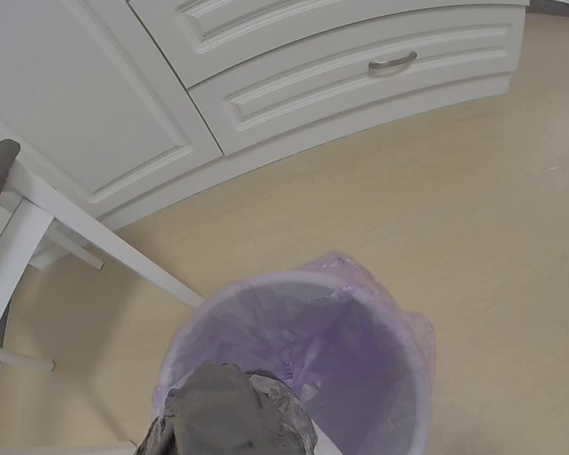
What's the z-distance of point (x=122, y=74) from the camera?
38.3 cm
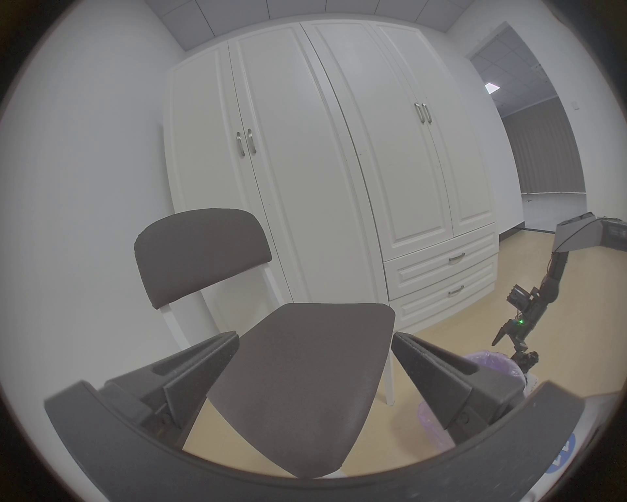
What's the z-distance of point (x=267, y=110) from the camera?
54.5 cm
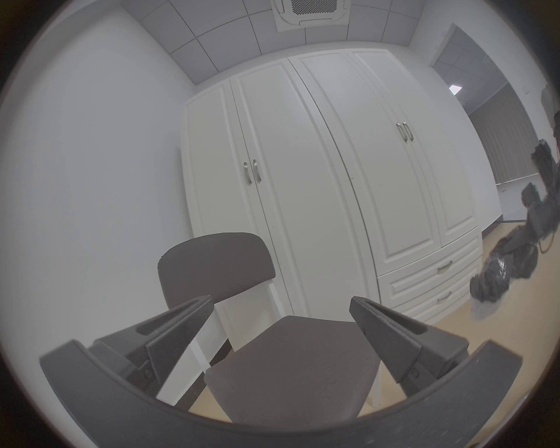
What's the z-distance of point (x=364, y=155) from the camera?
58.6 cm
